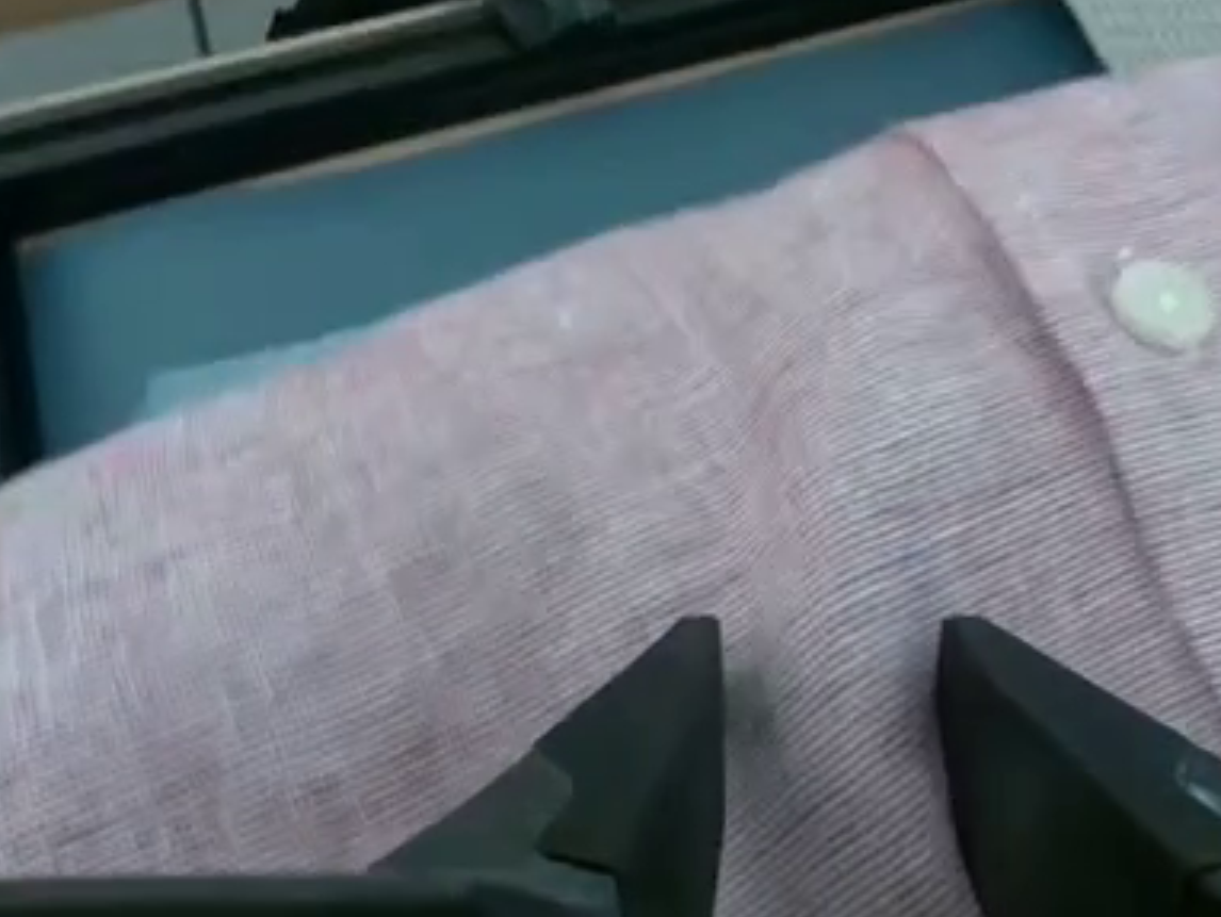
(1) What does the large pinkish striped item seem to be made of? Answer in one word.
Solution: Fabric
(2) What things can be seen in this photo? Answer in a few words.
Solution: Striped pinkish shirt, white button, dark gripper fingers, blue surface with a dark frame
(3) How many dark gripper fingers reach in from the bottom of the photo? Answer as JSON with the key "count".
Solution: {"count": 2}
(4) What's the minimum gripper opening that fits around the small white button at column 1158, row 308? (Unit: cm) Digits only.
Solution: 1.4
